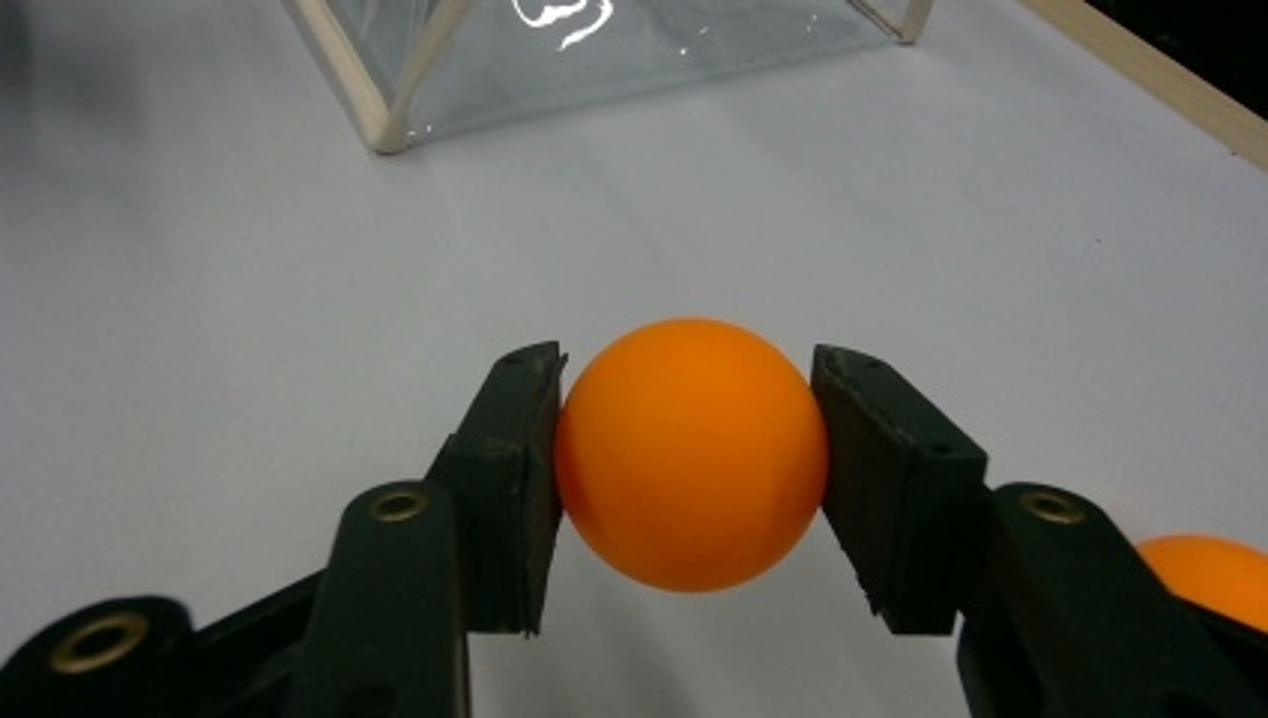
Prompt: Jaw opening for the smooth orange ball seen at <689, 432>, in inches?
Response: 1.4 inches

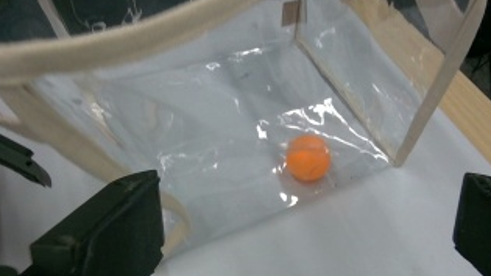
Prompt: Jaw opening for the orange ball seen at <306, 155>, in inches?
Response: 1.5 inches

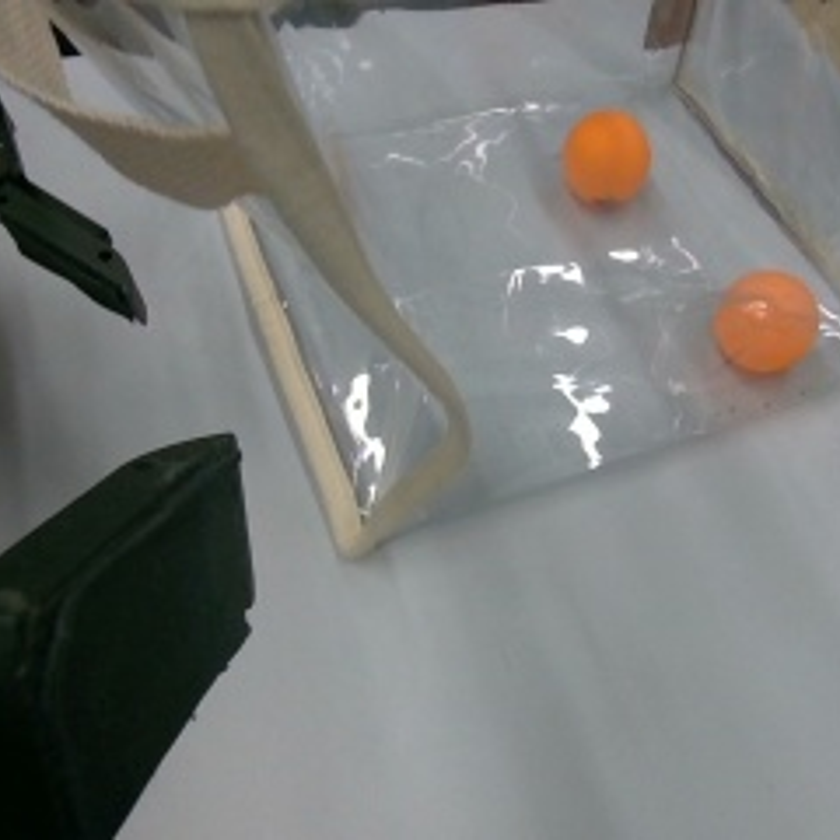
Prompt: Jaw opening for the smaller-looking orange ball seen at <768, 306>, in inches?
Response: 1.6 inches

